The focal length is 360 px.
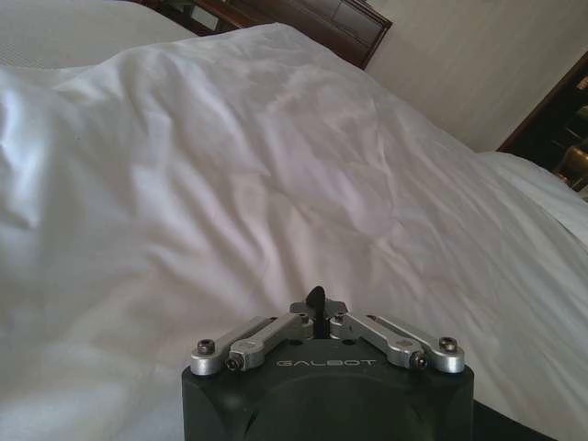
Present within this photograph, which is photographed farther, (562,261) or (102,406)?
(562,261)

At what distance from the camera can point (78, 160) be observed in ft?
0.783

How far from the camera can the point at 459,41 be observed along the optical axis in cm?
301.8

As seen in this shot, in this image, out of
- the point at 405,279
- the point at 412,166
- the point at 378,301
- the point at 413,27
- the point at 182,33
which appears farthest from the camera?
the point at 413,27

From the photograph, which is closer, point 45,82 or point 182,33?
point 45,82

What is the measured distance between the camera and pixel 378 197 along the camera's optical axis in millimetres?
461

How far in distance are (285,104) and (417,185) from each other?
0.853 ft

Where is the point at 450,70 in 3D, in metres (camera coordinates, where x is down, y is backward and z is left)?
(-1.350, -3.131, -1.343)

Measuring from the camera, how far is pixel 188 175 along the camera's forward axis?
11.84 inches

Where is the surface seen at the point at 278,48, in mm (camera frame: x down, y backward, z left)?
(-475, -967, 46)

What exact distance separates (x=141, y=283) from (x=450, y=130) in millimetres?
3641

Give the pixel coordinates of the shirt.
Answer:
[519, 427]

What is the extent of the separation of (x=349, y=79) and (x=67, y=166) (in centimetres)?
98.1

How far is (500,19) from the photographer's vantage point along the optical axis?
291.1 centimetres

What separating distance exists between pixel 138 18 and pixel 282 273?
1213mm

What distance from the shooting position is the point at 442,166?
0.825m

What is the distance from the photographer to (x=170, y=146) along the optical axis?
32.3 cm

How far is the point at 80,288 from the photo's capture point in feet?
0.613
